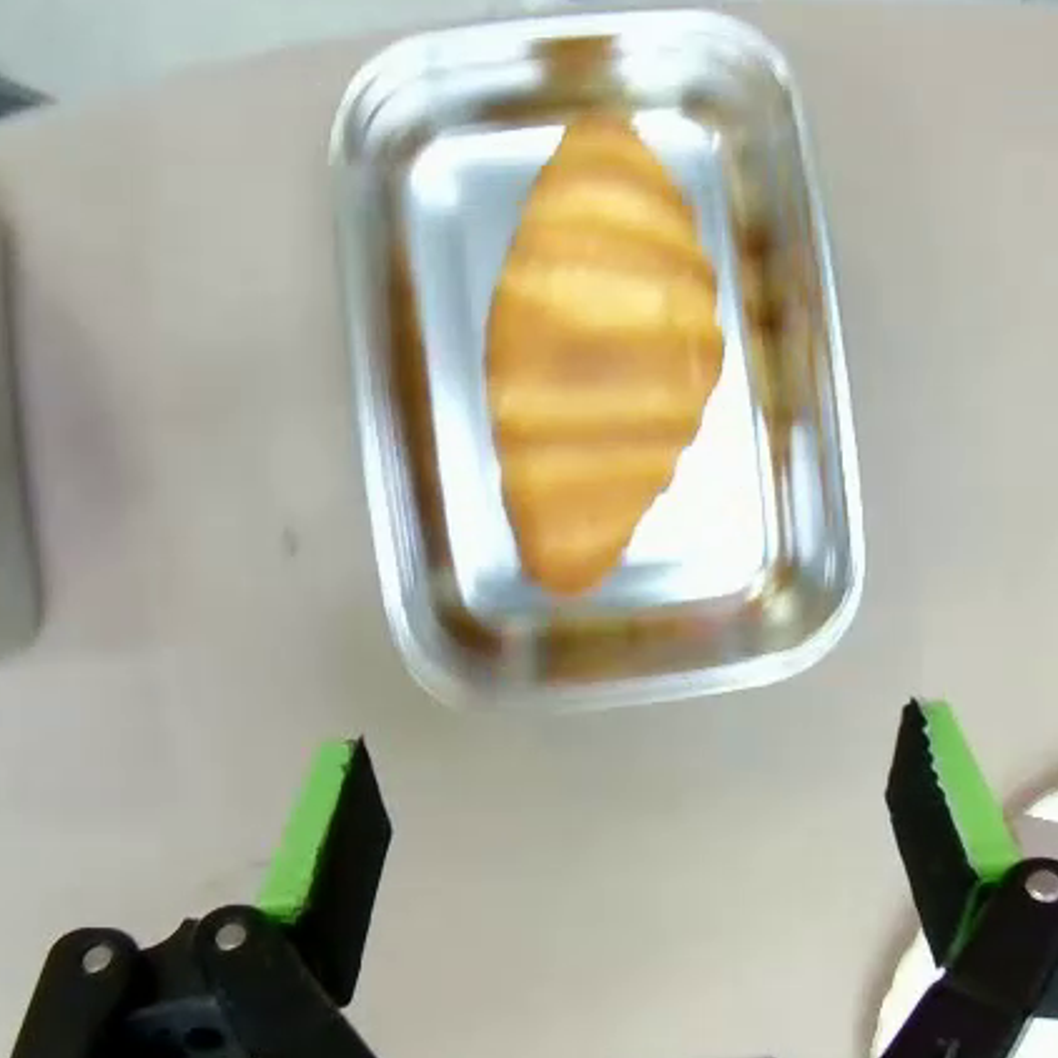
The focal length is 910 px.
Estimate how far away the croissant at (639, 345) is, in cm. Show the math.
Real size ≈ 6.5 cm
Edges: (487, 345), (723, 345)
Size in pixels = 723 − 487 = 236 px
Depth = focal length × real size / size in pixels = 910 × 6.5 / 236 = 25.1 cm
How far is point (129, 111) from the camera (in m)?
0.274
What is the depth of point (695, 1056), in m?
0.302
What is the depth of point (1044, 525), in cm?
29.4
